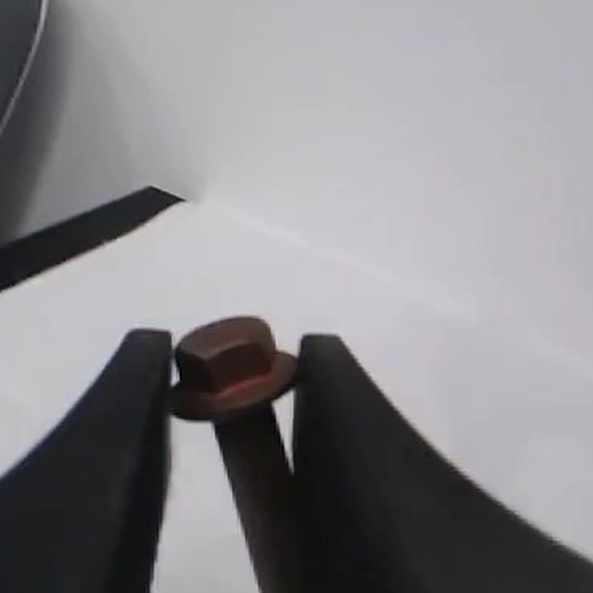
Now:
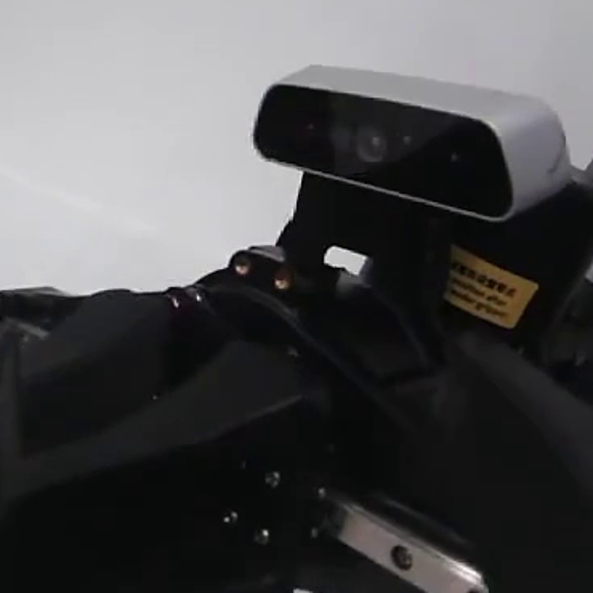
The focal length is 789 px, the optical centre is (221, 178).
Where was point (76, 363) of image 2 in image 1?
moved
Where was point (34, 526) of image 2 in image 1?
moved
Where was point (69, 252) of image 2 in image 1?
[391, 340]
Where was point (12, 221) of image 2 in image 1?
[332, 305]
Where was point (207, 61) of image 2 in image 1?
[541, 141]
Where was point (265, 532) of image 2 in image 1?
out of view
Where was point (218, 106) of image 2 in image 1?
[554, 189]
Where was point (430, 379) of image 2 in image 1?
out of view
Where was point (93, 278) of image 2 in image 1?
[419, 371]
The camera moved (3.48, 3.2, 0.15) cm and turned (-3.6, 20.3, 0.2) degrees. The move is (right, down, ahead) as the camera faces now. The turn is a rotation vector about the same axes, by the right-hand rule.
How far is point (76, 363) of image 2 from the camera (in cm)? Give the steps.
Same point in image 1: it moved, so can't triangulate
Estimated depth: about 15.8 cm
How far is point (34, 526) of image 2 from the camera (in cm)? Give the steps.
Same point in image 1: it moved, so can't triangulate
Estimated depth: about 11.9 cm
